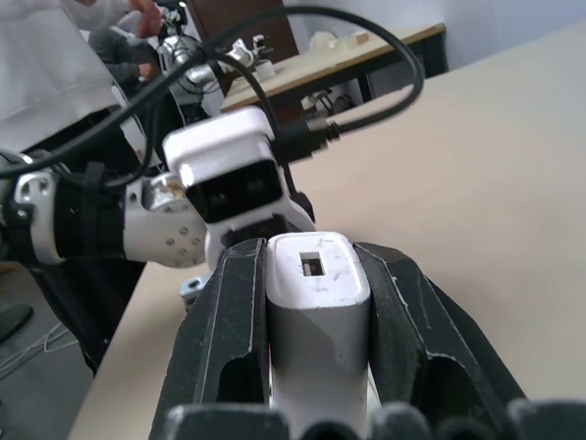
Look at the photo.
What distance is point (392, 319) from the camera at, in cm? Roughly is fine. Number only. 7
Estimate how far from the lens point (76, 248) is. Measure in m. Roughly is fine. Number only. 0.25
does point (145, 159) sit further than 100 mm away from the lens Yes
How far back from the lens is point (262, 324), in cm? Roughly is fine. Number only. 7
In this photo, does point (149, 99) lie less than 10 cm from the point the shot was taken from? No
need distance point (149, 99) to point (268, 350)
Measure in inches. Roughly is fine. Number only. 6
